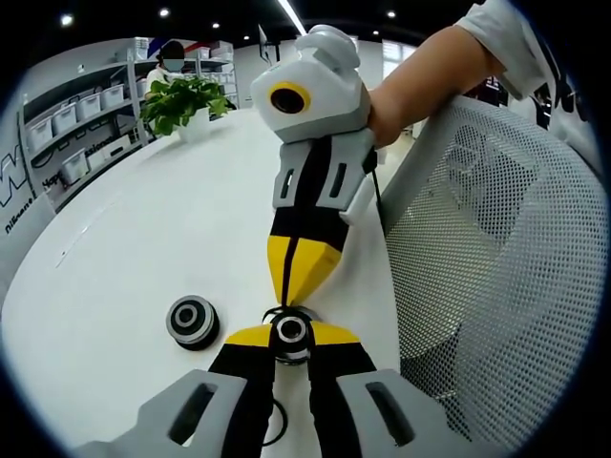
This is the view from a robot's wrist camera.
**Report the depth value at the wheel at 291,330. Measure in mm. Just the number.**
118

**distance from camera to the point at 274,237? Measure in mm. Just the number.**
143

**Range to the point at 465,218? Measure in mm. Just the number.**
137

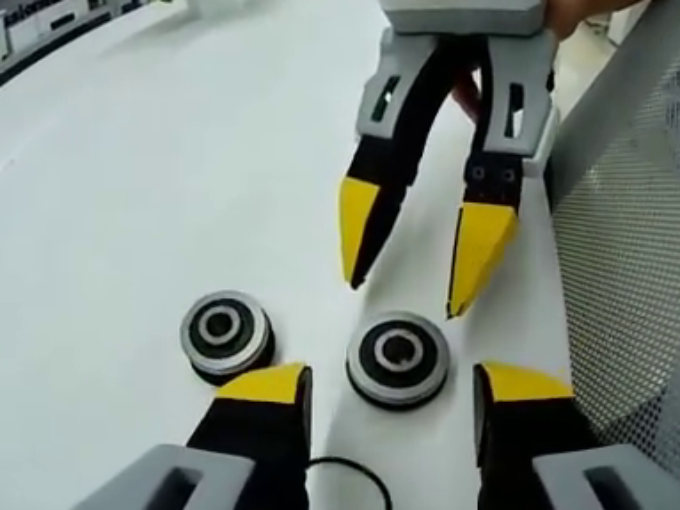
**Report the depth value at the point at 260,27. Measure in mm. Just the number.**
530

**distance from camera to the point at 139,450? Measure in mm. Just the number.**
137

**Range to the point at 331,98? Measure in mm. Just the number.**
330

